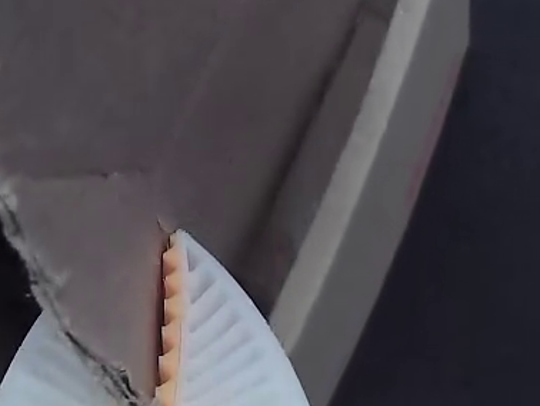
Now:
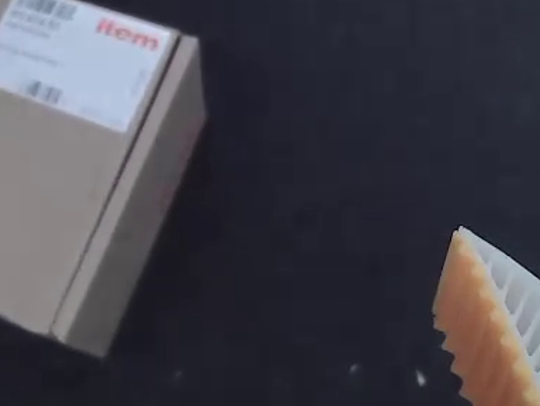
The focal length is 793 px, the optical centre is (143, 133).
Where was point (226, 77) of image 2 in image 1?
out of view
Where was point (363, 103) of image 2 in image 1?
out of view
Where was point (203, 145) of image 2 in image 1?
[469, 79]
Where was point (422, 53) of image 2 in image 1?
out of view
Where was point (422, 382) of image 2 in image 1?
out of view
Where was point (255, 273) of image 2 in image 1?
out of view
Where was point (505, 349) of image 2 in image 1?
on the gripper
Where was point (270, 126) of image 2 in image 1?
out of view
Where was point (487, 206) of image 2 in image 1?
out of view
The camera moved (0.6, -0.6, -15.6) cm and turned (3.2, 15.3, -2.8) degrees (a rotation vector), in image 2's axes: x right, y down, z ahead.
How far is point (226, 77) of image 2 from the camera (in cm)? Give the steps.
In image 1: out of view, so can't triangulate
Depth ≈ 39.6 cm
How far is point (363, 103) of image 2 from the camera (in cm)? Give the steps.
In image 1: out of view, so can't triangulate
Depth ≈ 38.3 cm
